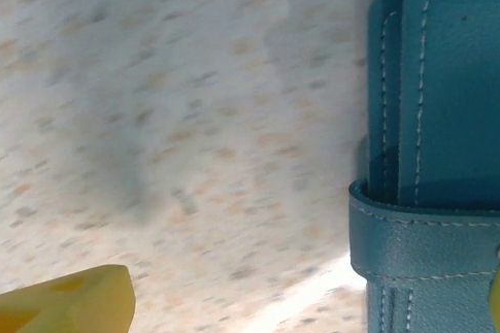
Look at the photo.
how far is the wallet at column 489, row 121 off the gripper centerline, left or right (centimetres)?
right by 3.6
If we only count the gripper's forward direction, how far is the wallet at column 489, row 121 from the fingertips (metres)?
0.007
